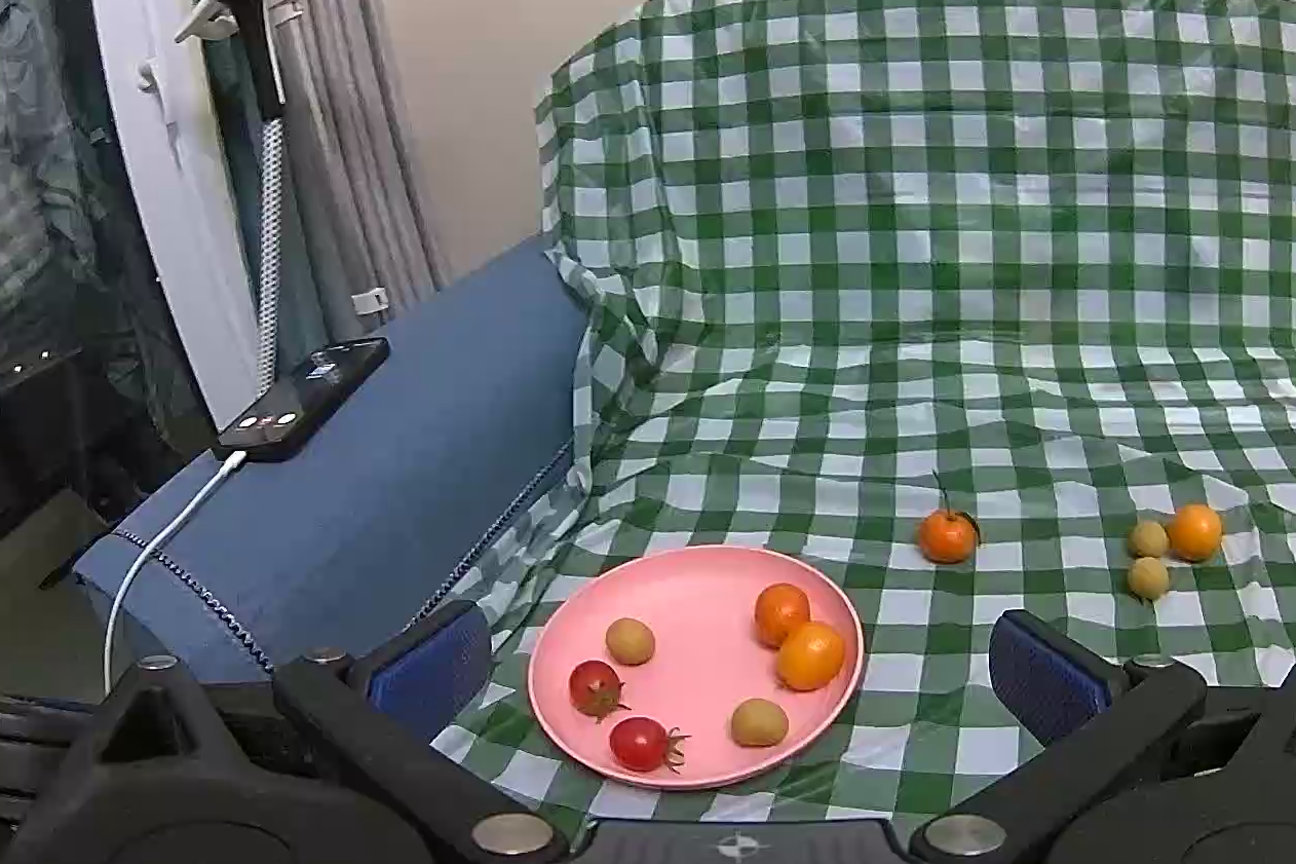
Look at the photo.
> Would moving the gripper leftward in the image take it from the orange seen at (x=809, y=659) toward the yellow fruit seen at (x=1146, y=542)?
no
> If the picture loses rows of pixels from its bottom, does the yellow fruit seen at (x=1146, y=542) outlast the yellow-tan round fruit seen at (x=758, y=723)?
yes
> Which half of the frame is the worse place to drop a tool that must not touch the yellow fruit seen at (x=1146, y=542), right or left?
right
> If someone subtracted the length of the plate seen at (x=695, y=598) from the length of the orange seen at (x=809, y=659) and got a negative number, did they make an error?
no
